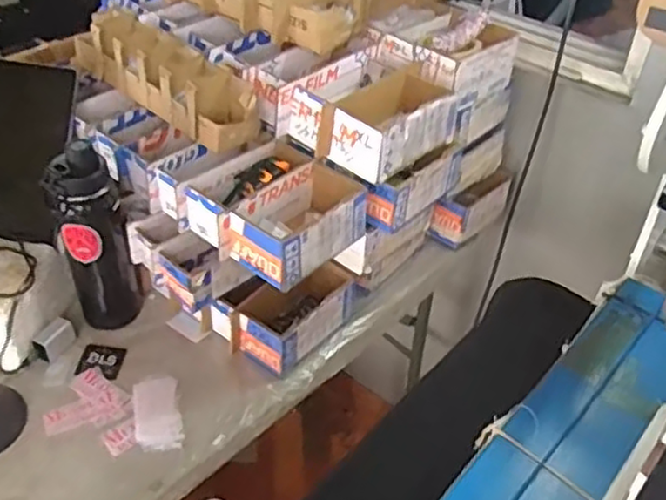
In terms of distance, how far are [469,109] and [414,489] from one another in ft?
1.841

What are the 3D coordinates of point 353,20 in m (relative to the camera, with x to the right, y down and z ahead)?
(0.029, -0.316, 0.944)

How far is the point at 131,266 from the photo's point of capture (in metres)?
0.977

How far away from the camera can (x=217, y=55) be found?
96.5 cm

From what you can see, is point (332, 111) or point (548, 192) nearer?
point (332, 111)

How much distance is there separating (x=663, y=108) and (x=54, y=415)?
0.776m

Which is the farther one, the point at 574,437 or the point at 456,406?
the point at 456,406

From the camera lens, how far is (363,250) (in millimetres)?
944

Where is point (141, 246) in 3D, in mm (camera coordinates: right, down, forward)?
(-261, -5, 945)

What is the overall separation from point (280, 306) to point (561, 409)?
0.453 m

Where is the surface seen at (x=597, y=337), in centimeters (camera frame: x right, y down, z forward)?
(28.8, 9.5, 73.5)

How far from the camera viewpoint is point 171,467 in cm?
82.2

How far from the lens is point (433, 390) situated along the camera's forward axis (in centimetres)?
74.8

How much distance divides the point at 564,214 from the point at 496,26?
14.14 inches

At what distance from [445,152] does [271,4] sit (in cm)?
30.5

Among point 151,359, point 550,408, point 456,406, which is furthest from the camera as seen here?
point 151,359

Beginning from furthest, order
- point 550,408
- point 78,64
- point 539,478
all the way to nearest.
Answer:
point 78,64
point 550,408
point 539,478

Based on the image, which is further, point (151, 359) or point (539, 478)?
point (151, 359)

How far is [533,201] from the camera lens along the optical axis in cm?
120.9

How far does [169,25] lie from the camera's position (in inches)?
40.58

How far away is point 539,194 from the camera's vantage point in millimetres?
1198

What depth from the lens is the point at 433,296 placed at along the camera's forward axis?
4.564 feet

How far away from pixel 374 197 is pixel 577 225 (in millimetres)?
472
